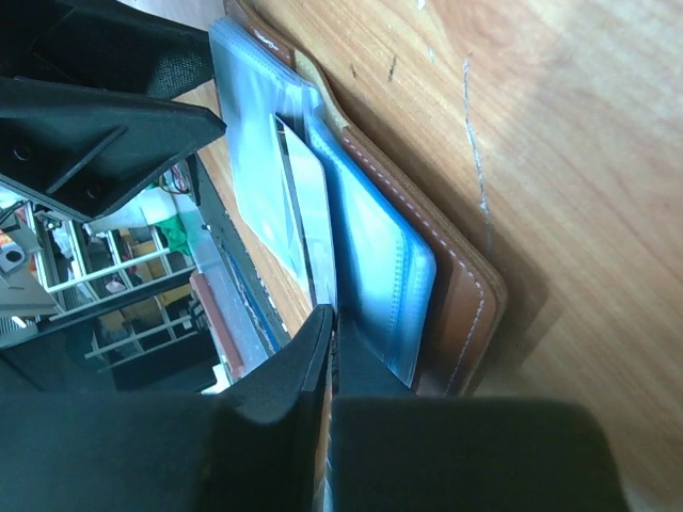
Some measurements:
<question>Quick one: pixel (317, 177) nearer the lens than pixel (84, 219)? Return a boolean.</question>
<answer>True</answer>
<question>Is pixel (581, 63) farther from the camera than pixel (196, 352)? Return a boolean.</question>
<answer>False</answer>
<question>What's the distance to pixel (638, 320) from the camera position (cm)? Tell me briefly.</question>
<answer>Maybe 6.6 centimeters.</answer>
